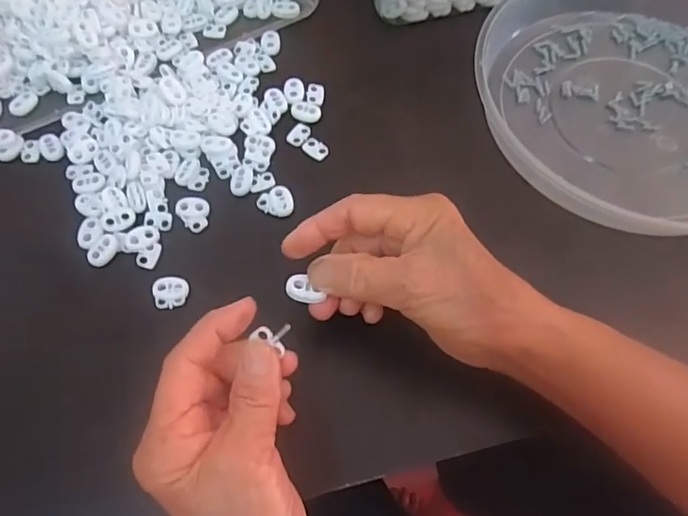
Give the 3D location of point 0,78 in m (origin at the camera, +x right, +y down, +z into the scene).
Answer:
(-0.256, -0.133, 0.376)

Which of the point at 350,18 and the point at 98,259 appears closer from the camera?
the point at 98,259

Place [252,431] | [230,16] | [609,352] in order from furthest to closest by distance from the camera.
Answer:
1. [230,16]
2. [609,352]
3. [252,431]

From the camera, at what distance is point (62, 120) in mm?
377

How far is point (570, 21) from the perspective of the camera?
0.441 metres

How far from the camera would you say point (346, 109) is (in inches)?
15.75

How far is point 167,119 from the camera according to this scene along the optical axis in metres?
0.369

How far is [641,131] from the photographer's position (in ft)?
1.296

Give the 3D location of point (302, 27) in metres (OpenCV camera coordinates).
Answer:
(-0.035, -0.191, 0.432)

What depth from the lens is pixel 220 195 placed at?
1.176 feet

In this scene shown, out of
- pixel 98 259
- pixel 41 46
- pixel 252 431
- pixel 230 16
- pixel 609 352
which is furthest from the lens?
pixel 230 16

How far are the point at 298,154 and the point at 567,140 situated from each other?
7.76 inches

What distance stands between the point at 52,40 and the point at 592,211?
1.301 feet

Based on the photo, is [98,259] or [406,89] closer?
[98,259]

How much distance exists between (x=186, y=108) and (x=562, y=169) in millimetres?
274

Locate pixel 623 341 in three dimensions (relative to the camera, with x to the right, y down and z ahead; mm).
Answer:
(132, 40, 256)

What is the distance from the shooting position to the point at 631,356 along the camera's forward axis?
25.5cm

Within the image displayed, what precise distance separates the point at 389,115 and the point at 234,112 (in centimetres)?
11.7

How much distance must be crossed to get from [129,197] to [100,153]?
0.150 feet

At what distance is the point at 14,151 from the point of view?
36.5 centimetres

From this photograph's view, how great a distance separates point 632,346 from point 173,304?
9.99 inches

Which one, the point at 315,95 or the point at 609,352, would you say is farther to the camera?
the point at 315,95

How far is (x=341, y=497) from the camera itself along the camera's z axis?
1.439 feet
